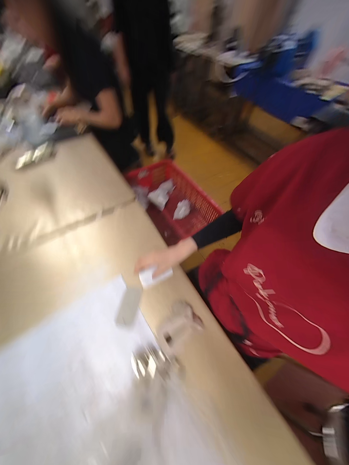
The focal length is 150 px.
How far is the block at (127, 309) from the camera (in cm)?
42.6
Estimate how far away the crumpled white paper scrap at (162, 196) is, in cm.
107.8
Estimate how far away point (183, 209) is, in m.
0.992
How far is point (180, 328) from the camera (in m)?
0.377
